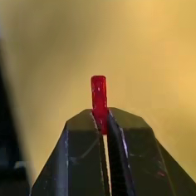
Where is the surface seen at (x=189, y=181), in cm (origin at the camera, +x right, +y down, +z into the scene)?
(1.9, 1.7, 6.9)

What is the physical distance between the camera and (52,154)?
2.86 inches

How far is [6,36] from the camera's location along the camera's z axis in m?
0.28

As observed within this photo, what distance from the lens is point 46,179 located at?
0.217 ft

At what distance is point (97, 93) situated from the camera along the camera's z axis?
0.10 m

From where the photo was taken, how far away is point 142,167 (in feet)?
0.23

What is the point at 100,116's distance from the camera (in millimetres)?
92

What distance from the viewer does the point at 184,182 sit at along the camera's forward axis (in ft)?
0.23

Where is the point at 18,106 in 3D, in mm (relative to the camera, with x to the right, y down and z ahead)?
(-64, 7, 258)

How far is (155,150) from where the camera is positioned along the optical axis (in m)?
0.07

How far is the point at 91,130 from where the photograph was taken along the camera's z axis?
0.253 ft
